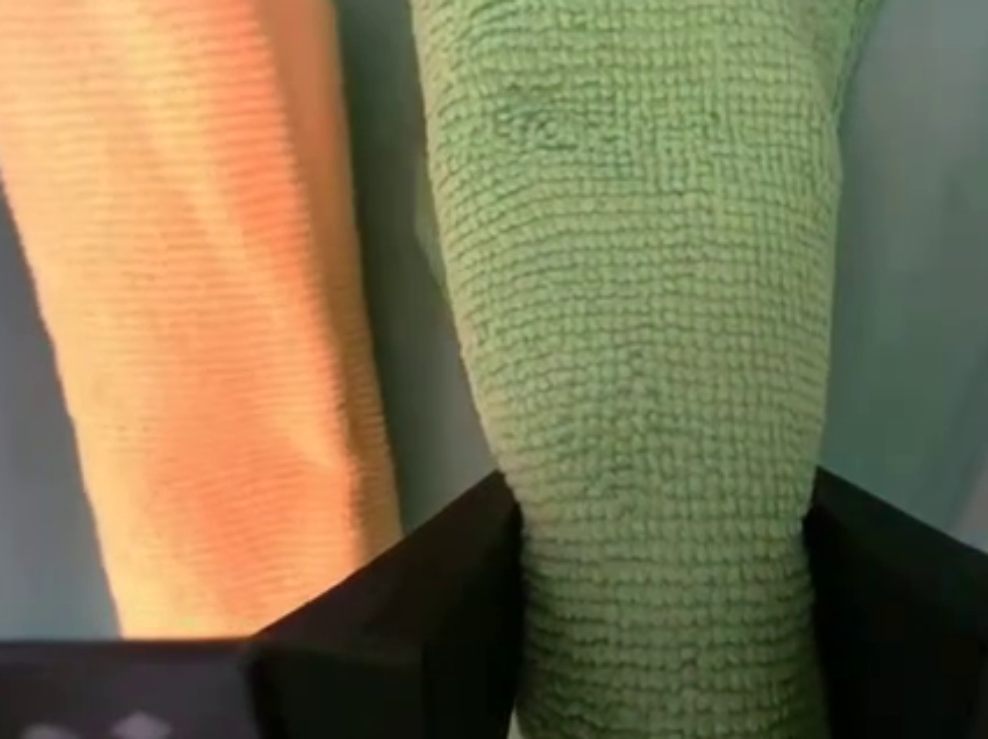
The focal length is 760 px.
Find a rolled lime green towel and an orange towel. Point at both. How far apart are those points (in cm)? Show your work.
Rolled lime green towel: at (638, 284), depth ≈ 8.4 cm
Orange towel: at (175, 284), depth ≈ 11.1 cm
Offset across the image ≈ 6.6 cm
Depth offset = 11.1 - 8.4 = 2.7 cm
Total distance = sqrt(offset across the image^2 + depth offset^2) = sqrt(6.6^2 + 2.7^2) = 7.1 cm
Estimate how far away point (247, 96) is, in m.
0.101
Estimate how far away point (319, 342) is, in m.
0.116
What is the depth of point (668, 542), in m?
0.082
